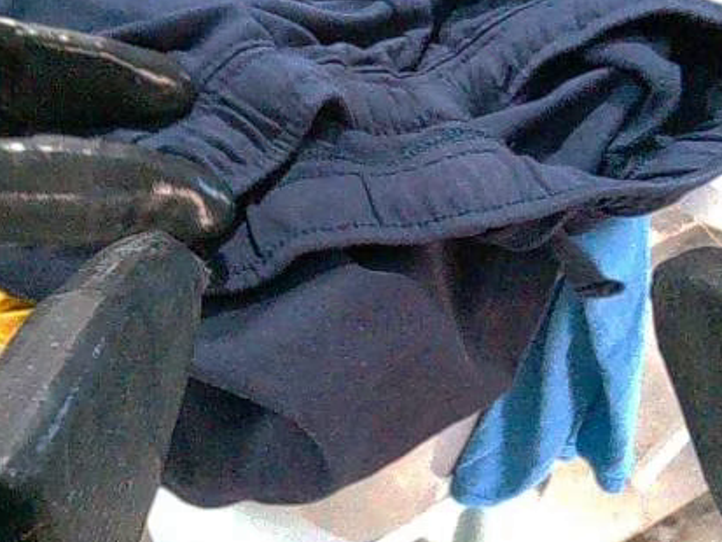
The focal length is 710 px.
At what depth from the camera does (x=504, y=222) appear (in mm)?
203

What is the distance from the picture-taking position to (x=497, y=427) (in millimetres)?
389

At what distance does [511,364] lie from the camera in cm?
24.7

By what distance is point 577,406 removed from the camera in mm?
351

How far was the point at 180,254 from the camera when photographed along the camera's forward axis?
98mm

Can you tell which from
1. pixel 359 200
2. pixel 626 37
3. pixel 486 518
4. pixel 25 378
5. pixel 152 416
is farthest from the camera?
pixel 486 518

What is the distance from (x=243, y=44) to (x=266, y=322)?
0.092 meters

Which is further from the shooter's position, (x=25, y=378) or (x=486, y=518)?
(x=486, y=518)

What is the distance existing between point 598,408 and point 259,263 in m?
0.217

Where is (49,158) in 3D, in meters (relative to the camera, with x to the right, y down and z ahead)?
(-0.074, -0.027, 0.170)

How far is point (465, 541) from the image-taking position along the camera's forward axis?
70.5cm

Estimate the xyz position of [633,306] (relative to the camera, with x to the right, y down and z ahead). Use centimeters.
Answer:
(10.7, 1.4, 27.7)

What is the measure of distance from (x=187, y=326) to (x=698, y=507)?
31.98 inches

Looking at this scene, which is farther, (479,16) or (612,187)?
(479,16)

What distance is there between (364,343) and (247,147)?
0.220ft

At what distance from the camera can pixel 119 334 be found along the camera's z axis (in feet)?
0.244

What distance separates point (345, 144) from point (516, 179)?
0.055 metres

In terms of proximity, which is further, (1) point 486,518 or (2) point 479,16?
(1) point 486,518

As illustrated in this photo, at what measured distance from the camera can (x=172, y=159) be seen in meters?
0.192

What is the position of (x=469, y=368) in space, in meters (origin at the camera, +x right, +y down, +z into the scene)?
(0.035, 0.031, 0.231)

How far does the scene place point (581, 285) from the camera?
0.242 meters

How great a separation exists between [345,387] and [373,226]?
0.046 metres

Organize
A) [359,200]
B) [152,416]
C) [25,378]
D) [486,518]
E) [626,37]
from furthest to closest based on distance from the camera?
[486,518]
[626,37]
[359,200]
[152,416]
[25,378]
